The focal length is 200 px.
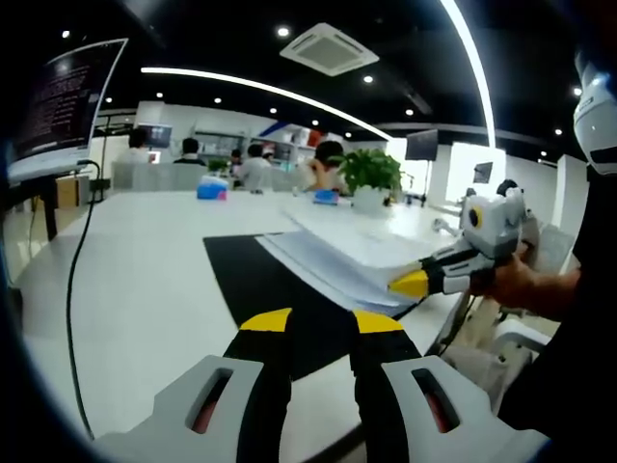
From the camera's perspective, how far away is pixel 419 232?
2.158 ft

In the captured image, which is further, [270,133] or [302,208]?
[270,133]

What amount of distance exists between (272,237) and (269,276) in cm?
14.7

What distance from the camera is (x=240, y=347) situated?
0.066 m

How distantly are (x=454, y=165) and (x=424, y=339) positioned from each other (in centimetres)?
575.4

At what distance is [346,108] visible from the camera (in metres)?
4.724

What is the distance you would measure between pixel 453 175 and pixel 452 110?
1768mm

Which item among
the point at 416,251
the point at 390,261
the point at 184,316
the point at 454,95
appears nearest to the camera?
the point at 184,316

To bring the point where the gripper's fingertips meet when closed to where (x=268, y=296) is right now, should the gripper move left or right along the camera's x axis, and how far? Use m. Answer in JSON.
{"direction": "left", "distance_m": 0.052}

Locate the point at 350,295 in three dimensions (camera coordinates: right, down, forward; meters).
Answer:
(0.038, 0.082, 0.228)

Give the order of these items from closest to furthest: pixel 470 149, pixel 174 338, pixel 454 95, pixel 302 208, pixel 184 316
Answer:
pixel 174 338, pixel 184 316, pixel 302 208, pixel 454 95, pixel 470 149

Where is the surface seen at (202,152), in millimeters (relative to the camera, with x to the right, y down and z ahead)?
(-2818, -1785, 4221)

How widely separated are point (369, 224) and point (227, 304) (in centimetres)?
57.3

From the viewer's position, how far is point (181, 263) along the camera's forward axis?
0.235 meters

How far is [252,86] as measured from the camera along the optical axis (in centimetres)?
376.2

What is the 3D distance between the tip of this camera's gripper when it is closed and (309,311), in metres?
0.082

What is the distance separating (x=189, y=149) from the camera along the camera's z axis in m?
1.973

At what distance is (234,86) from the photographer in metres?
3.623

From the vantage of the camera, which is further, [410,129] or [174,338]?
[410,129]

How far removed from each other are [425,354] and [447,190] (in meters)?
5.611

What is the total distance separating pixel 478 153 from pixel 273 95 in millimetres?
5555

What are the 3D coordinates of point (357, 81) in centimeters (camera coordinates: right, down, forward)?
(77.7, -283.0, 323.4)

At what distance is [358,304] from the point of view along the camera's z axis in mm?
214

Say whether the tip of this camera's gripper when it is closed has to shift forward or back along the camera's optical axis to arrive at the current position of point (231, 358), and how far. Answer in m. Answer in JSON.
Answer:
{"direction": "back", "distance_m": 0.065}

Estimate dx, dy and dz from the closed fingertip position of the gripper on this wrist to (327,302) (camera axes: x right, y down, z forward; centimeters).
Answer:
(1.3, 3.5, 9.2)

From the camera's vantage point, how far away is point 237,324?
15.7 centimetres

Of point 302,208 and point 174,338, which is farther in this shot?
point 302,208
